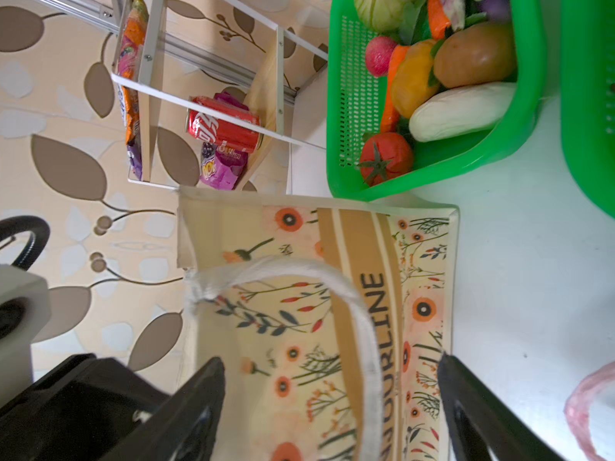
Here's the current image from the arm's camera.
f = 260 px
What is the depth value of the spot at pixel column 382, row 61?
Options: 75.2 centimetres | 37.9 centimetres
37.9 centimetres
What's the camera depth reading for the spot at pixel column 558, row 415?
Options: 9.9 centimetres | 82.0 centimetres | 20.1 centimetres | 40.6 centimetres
20.1 centimetres
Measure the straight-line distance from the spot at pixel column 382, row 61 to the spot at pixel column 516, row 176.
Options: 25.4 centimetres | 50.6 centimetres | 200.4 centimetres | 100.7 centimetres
25.4 centimetres
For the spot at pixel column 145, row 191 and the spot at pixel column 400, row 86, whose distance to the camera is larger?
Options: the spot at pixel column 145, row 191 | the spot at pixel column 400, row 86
the spot at pixel column 145, row 191
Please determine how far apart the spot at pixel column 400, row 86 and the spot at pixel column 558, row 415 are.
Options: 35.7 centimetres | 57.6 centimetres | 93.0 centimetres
35.7 centimetres
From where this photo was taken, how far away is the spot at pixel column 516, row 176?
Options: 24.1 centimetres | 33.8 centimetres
24.1 centimetres
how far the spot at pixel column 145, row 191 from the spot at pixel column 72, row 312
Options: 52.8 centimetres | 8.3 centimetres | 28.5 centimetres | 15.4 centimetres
28.5 centimetres
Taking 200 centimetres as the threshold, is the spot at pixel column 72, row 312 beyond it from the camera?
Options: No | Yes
No
